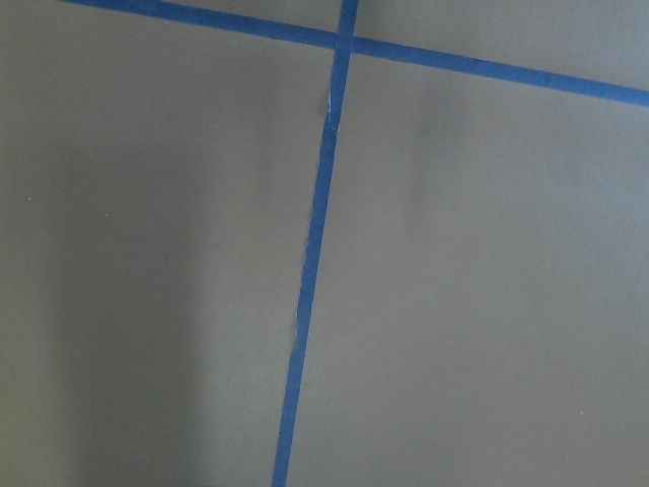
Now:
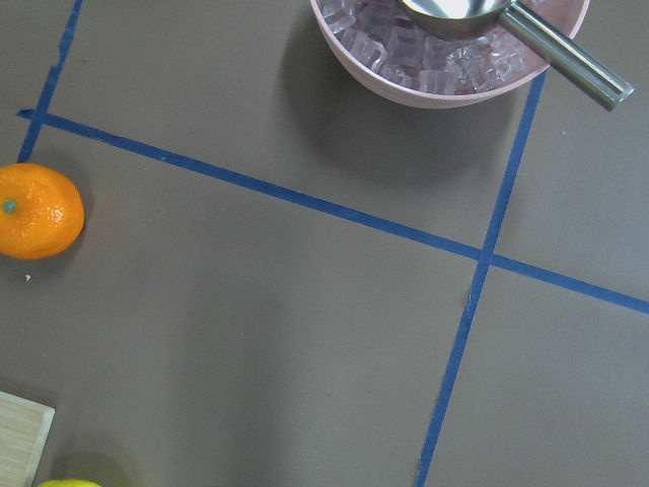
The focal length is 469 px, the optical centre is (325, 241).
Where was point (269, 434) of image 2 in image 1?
[99, 319]
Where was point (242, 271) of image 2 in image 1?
[10, 112]
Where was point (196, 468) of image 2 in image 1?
[15, 374]
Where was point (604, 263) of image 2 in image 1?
[502, 29]
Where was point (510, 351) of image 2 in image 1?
[392, 165]
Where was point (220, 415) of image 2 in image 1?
[30, 306]
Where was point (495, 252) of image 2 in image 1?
[355, 33]
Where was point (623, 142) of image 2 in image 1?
out of view
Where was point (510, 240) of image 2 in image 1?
[373, 15]
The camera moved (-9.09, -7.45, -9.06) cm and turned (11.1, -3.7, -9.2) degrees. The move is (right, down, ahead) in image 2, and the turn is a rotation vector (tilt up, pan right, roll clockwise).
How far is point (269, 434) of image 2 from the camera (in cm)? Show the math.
Same point in image 1: (99, 319)
Lens distortion: small
With the camera's turn undone = (99, 319) rotated by (-11.1, 3.7, 9.2) degrees = (109, 376)
Parallax in x = 109 - 269 = -160 px
Pixels from centre = 109 - 325 = -216 px
Depth = (focal length × move right - pixels from centre × move ahead) / parallax = (469 × (-9.09) - (-216) × (-9.06)) / (-160) = (-4263.21 - 1956.96) / (-160) = -6220.17 / (-160) = 38.9 cm
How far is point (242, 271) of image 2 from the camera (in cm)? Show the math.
Same point in image 1: (10, 112)
Lens distortion: small
With the camera's turn undone = (10, 112) rotated by (-11.1, 3.7, 9.2) degrees = (79, 167)
Parallax in x = 79 - 242 = -163 px
Pixels from centre = 79 - 325 = -246 px
Depth = (focal length × move right - pixels from centre × move ahead) / parallax = (469 × (-9.09) - (-246) × (-9.06)) / (-163) = (-4263.21 - 2228.76) / (-163) = -6491.97 / (-163) = 39.8 cm
